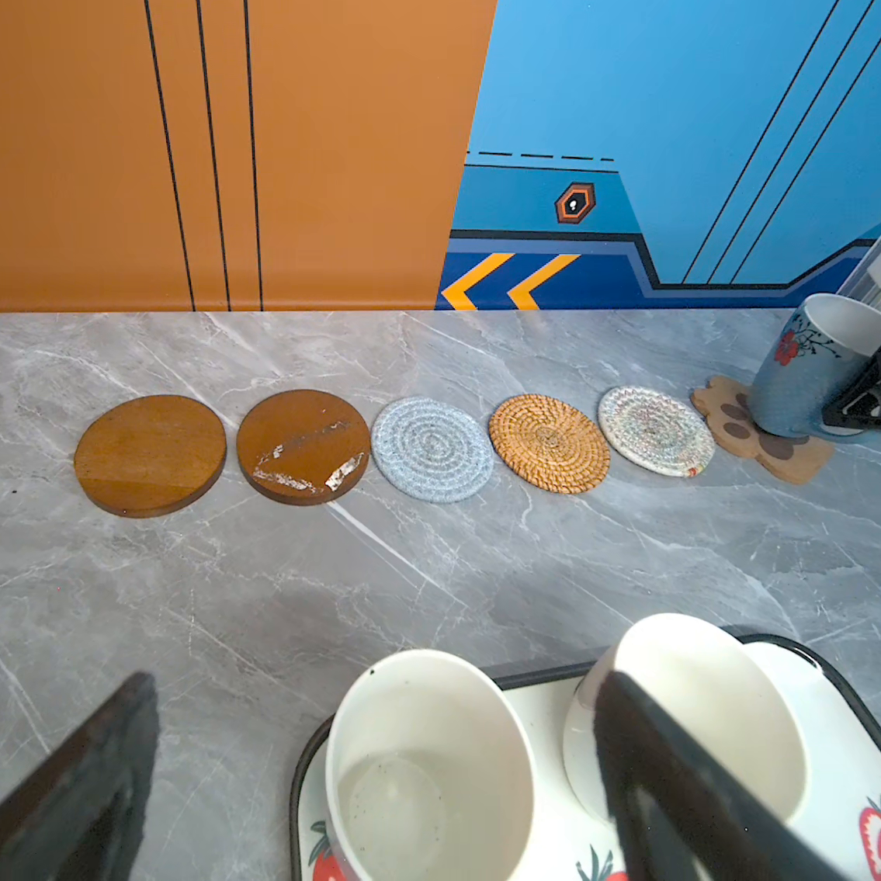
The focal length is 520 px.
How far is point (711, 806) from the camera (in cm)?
6.4
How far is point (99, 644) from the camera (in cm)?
31.8
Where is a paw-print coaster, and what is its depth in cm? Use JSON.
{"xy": [793, 459], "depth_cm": 48.5}
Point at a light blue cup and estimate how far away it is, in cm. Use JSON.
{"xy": [788, 390], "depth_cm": 45.0}
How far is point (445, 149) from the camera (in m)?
0.50
